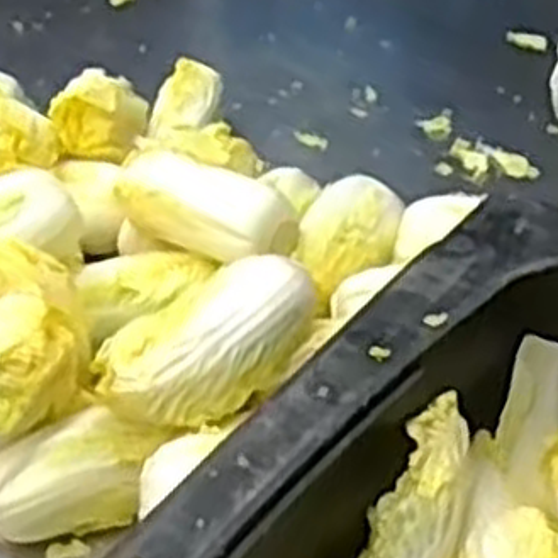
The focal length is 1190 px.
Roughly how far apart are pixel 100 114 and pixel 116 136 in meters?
0.02

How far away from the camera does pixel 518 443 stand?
68.0cm

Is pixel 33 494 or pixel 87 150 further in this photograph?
pixel 87 150

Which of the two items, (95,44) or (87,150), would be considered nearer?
(87,150)

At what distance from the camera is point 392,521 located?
1.921 ft

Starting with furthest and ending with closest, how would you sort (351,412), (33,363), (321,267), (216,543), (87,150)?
1. (87,150)
2. (321,267)
3. (33,363)
4. (351,412)
5. (216,543)

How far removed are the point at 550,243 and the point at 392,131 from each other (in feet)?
1.31

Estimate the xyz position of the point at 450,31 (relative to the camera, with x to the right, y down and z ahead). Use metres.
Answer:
(0.172, -0.250, 1.203)

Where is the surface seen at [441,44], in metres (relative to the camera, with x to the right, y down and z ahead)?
(0.161, -0.232, 1.181)

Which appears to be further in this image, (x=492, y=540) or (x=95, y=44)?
(x=95, y=44)

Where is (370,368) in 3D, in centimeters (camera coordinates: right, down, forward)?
(4.7, 4.7, 61.7)

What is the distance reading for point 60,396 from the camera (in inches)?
28.57

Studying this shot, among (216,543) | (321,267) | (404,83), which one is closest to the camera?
(216,543)

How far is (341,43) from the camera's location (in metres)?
1.19

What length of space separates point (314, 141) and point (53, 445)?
0.44 metres

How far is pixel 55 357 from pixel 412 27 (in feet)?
2.16

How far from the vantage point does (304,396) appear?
0.60 meters

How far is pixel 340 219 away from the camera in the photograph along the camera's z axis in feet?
2.80

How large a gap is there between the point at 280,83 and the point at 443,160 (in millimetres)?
202

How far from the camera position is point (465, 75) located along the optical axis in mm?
1134

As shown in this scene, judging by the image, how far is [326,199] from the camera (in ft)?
2.86

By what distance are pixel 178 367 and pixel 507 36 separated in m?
0.65

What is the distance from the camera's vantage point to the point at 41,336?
68.9 centimetres
